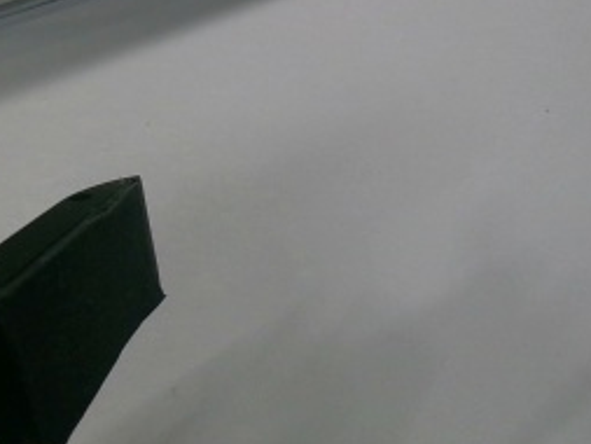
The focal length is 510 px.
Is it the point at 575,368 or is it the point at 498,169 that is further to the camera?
the point at 498,169

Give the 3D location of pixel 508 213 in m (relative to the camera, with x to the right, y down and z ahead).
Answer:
(0.066, -0.003, 0.151)

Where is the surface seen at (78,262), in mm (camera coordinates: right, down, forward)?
(-30, 6, 75)

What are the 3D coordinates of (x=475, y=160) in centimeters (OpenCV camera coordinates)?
(6.0, -2.1, 16.3)

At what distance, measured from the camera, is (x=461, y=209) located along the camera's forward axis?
0.502ft

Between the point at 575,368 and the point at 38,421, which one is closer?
the point at 38,421

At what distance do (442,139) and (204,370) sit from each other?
0.10 metres

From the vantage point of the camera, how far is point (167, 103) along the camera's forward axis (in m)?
0.18

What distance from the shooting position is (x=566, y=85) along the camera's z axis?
0.600 feet

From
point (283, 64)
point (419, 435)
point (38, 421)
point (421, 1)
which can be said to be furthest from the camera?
point (421, 1)

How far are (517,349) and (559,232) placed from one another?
0.04 meters

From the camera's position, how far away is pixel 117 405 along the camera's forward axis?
12.5 cm

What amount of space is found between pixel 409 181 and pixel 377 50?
0.211 feet

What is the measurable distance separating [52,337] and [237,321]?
6.9cm

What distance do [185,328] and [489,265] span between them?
8.6 cm

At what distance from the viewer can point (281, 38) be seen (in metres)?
0.20

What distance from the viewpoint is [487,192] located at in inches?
6.14

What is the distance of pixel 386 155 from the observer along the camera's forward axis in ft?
0.54

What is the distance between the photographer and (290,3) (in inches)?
8.29

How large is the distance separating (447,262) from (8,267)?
11.0 cm

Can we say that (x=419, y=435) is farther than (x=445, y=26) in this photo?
No

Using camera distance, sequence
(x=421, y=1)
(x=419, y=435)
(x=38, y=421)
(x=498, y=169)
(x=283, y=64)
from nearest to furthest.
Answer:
(x=38, y=421) → (x=419, y=435) → (x=498, y=169) → (x=283, y=64) → (x=421, y=1)

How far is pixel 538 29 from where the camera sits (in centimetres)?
20.1
